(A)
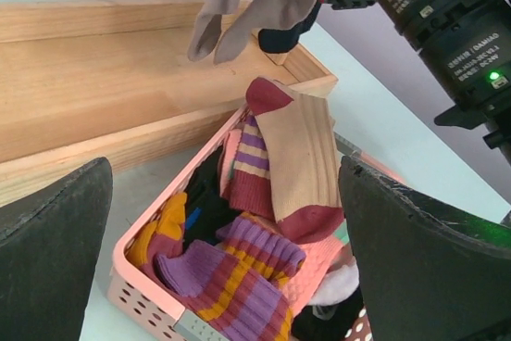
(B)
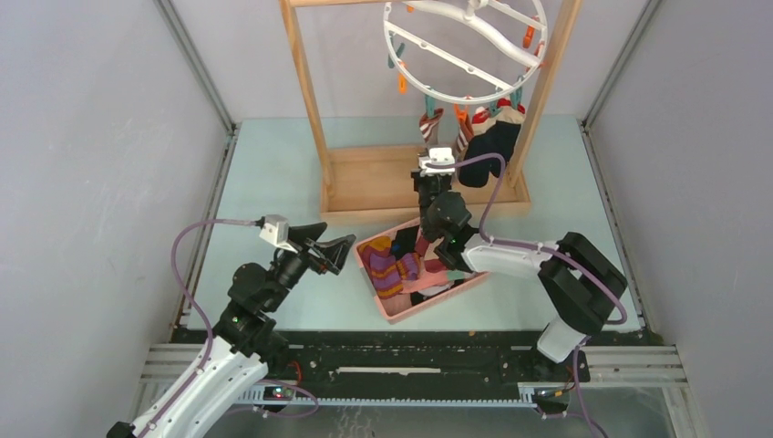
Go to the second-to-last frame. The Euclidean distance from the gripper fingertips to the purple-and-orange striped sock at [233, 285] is 208 mm.
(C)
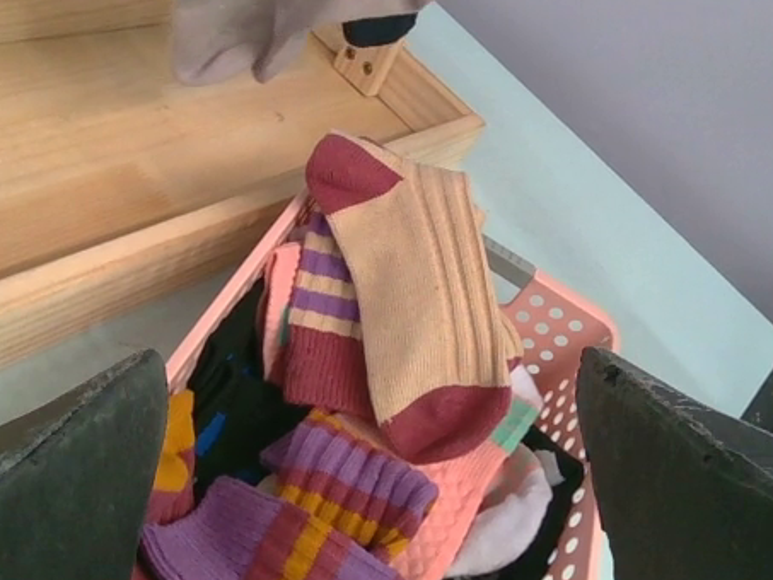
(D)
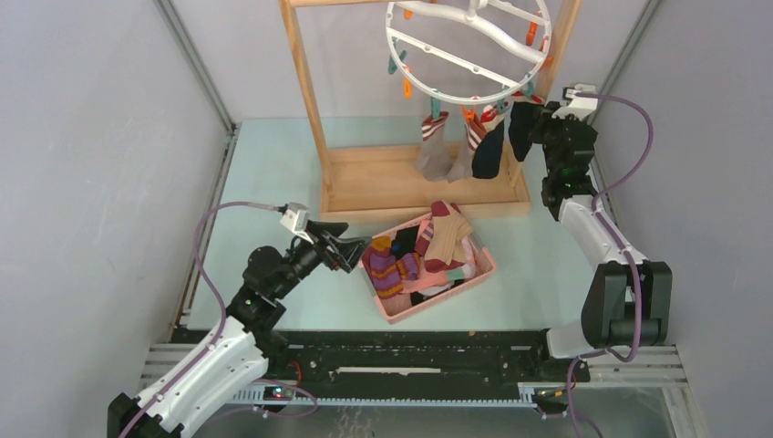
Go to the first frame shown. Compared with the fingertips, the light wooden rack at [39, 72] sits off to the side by 223 mm to the left.
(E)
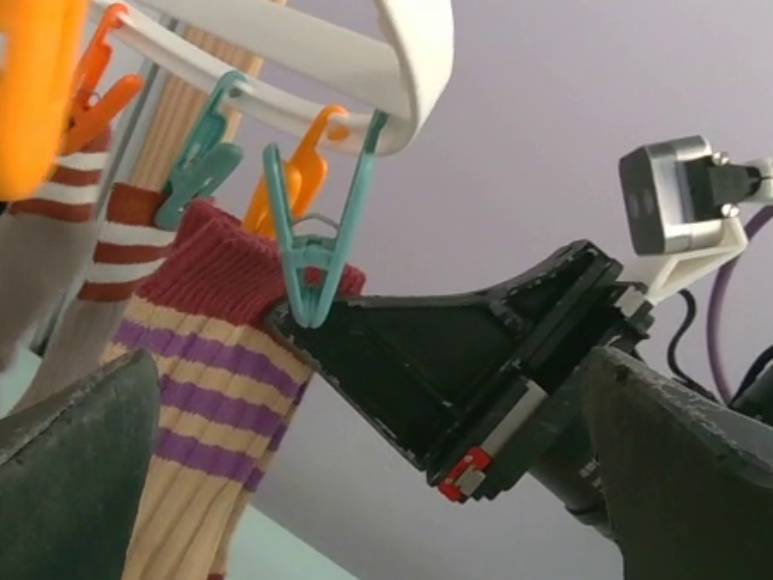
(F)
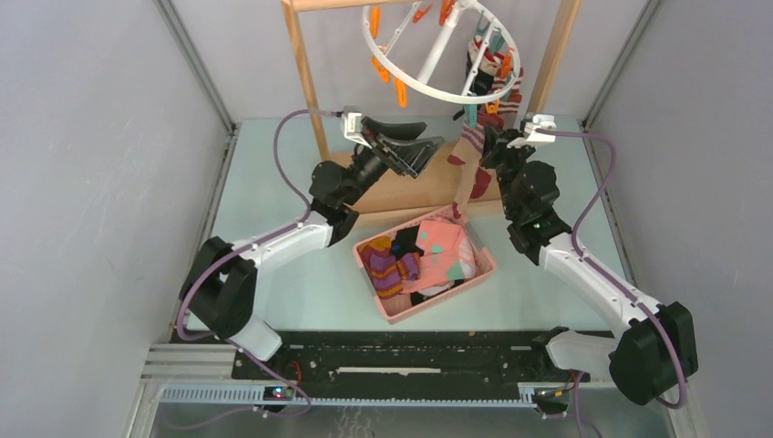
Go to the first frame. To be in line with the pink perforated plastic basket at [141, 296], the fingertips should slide 62 mm to the left.
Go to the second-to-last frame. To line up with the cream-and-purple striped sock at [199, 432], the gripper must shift left.
